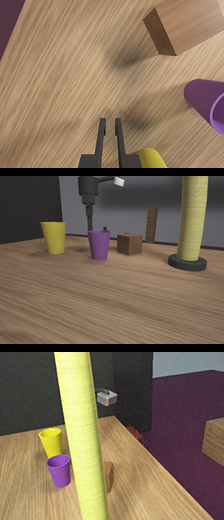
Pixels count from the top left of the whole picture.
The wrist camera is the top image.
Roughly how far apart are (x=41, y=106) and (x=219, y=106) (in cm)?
29.7

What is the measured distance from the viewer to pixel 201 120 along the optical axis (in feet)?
0.786

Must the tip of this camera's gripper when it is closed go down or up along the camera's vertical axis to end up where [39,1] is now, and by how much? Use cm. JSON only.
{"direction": "up", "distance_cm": 17.9}

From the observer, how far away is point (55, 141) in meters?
0.254

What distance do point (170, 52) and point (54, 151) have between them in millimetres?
276

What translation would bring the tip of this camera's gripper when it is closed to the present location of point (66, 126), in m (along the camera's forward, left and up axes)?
(0.063, 0.083, -0.025)

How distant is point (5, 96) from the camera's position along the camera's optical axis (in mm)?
231

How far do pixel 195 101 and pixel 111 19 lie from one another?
17.2cm

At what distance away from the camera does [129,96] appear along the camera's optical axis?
0.229 m

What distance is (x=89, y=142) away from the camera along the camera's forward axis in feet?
0.833

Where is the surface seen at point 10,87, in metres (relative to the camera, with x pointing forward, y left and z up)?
(0.227, 0.178, -0.006)

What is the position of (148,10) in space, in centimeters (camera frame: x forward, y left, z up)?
(19.4, -5.6, 11.1)

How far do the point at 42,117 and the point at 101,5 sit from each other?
21.8 centimetres

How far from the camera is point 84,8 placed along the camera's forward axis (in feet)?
0.639

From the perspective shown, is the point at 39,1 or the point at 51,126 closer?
the point at 39,1

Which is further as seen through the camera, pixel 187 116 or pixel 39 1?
pixel 187 116

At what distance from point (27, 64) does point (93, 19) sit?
0.132 m

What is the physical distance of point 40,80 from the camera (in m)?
0.223

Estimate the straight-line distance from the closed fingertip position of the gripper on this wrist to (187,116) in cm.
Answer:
15.2

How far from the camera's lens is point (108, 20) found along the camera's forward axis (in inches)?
7.81

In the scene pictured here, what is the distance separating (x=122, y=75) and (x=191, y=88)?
11.0 cm

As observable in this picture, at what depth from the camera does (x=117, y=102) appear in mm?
232

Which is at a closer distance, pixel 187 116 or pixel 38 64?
pixel 38 64

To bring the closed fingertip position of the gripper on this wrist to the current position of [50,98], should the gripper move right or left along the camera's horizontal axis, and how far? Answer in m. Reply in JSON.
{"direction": "left", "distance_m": 0.108}

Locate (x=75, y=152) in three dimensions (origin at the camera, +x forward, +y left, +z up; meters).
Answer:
(0.260, 0.074, -0.137)
